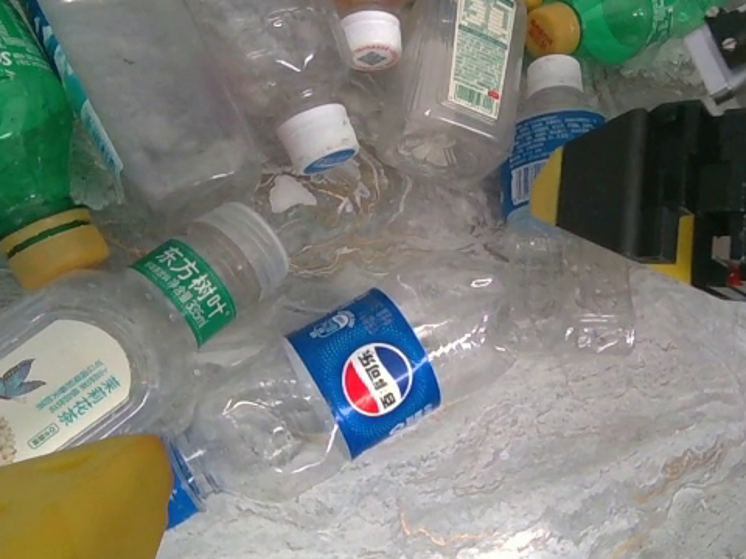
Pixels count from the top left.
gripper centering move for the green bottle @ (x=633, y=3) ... right 4in, then up 2in
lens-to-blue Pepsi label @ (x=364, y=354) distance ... 9in
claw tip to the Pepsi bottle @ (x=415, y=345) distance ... 6in
